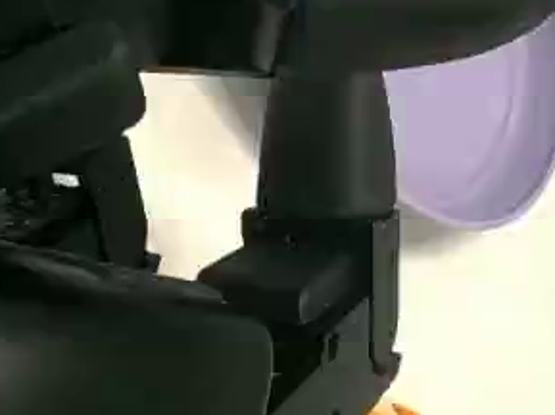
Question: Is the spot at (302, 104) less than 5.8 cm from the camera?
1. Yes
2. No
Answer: 2. No

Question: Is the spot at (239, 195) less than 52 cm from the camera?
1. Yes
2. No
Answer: 1. Yes

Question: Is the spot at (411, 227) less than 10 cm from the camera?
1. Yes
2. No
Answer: 2. No

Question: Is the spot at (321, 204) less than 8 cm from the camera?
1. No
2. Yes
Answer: 1. No

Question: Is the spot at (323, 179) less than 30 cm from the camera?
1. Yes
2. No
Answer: 1. Yes

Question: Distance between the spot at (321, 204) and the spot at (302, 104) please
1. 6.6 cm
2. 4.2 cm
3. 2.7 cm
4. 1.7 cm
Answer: 4. 1.7 cm

